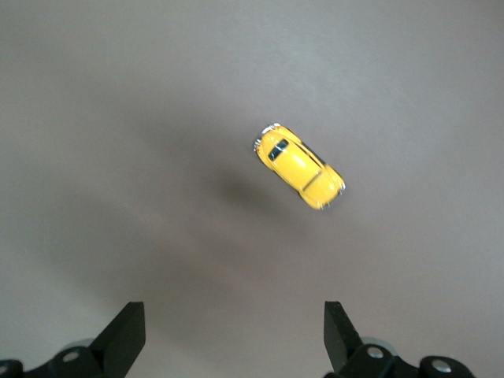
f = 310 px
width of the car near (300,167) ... 4.3 cm
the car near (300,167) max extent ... 10.6 cm
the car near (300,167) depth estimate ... 31.5 cm
